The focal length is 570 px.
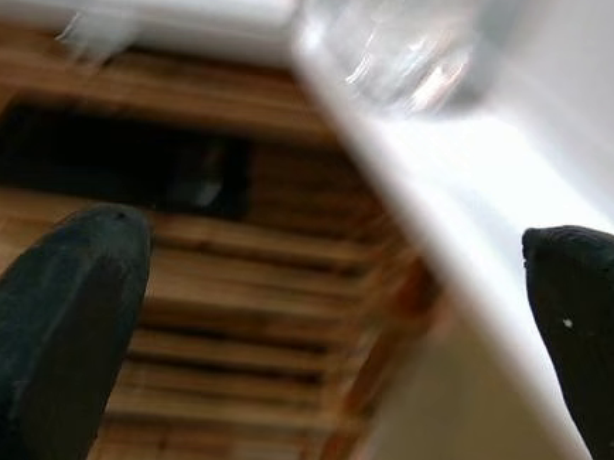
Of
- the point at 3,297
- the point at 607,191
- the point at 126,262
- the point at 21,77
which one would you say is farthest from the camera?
the point at 21,77

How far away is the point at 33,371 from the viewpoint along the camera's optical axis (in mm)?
61

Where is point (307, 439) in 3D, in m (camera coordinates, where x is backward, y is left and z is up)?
(-0.781, 0.000, -0.274)

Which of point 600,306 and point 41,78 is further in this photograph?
point 41,78

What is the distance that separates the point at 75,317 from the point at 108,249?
0.01m

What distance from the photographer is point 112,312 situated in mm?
83

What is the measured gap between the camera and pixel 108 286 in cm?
8.0

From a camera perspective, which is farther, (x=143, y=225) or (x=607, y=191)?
(x=607, y=191)

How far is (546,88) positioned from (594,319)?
17.3cm

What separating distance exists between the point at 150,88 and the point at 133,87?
0.01 metres

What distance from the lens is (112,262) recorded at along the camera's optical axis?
0.267 feet

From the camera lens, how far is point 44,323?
0.06 m

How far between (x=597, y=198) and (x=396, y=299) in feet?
1.13

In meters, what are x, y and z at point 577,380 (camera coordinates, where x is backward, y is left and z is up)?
(-0.089, -0.041, -0.022)

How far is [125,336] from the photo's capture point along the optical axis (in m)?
0.09

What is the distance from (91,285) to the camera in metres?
0.07

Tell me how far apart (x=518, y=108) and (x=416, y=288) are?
0.989ft

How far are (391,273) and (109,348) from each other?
48.4 centimetres

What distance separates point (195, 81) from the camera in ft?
1.32

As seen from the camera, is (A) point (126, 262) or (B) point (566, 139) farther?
(B) point (566, 139)

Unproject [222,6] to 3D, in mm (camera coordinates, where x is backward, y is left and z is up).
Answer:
(-413, 63, 166)

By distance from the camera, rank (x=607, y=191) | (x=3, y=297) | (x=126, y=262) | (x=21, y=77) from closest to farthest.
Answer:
(x=3, y=297) < (x=126, y=262) < (x=607, y=191) < (x=21, y=77)

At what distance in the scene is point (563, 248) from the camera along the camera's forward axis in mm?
91
